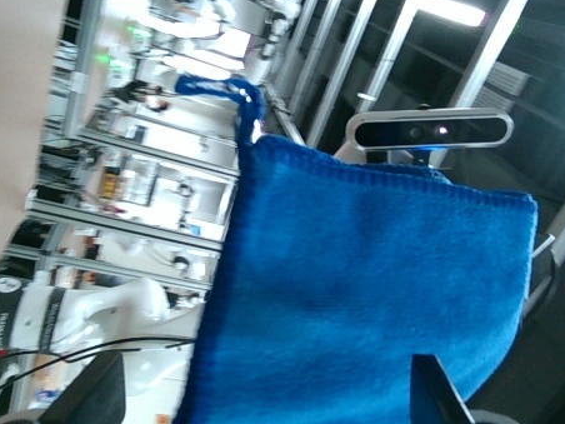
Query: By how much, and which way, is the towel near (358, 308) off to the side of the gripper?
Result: 3 centimetres right
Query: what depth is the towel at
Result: 16 centimetres
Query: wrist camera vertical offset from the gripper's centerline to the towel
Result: 3 centimetres up
